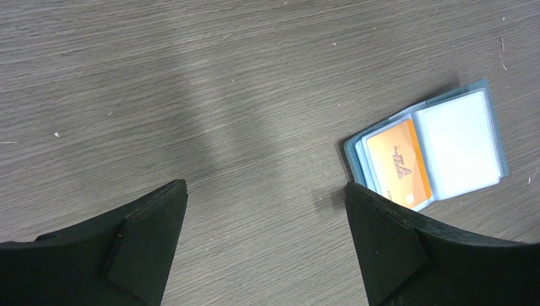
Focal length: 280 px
Could you tell me the width of the card holder? -> Just about 10 cm.
Looking at this photo, what's the depth of the orange-gold card? -> It's about 26 cm away.
What is the true length of the card holder, not its size in pixels? -> around 14 cm
